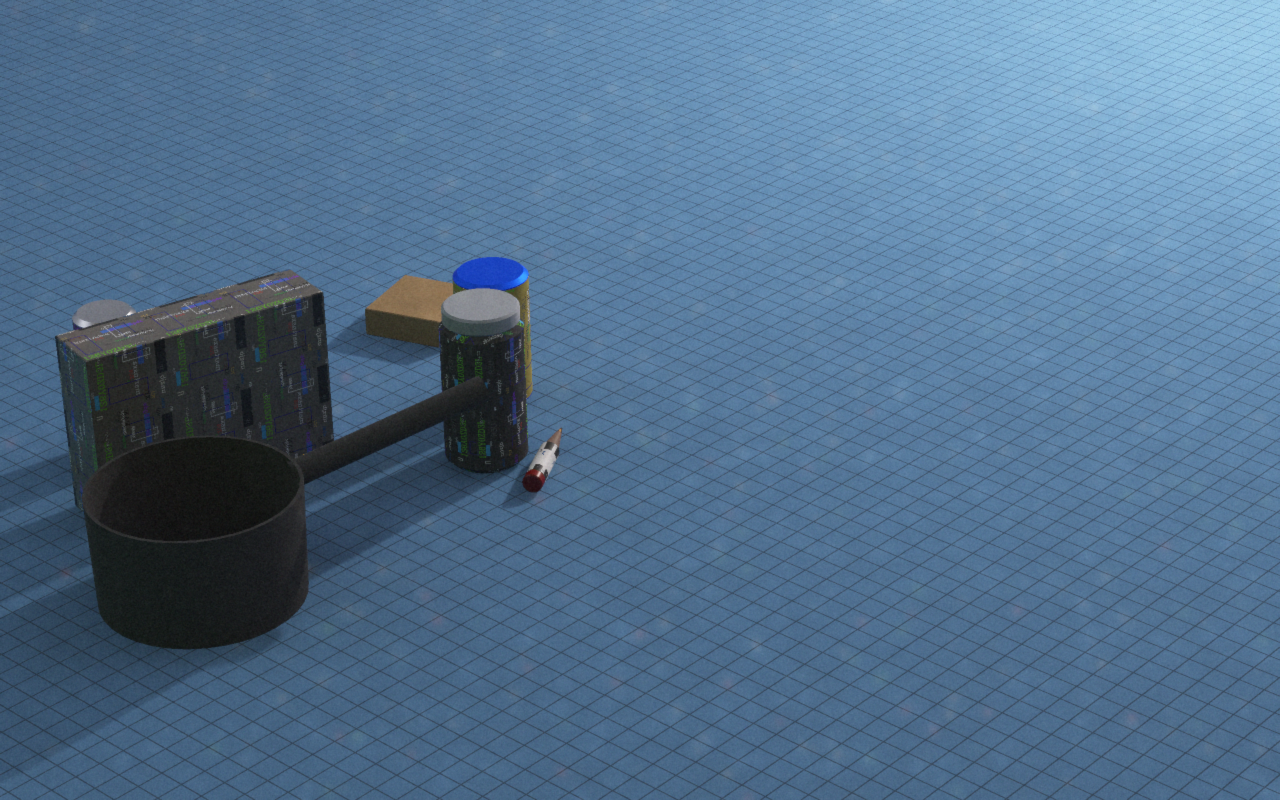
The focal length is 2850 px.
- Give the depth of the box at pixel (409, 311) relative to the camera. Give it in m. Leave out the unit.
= 2.63
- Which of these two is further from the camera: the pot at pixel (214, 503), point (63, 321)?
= point (63, 321)
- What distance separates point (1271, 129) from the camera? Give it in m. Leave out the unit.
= 3.06
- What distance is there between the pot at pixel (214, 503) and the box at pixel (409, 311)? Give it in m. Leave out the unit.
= 0.39
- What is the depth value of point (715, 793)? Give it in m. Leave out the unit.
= 1.99
